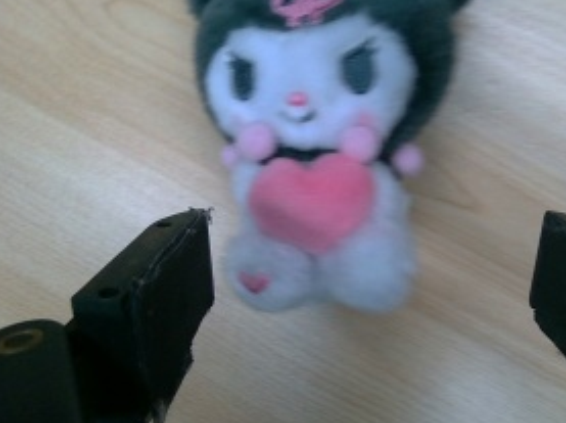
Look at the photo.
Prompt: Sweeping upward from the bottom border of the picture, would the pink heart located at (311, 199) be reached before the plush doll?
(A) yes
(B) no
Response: A

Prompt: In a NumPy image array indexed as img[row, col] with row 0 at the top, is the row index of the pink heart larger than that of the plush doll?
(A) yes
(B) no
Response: A

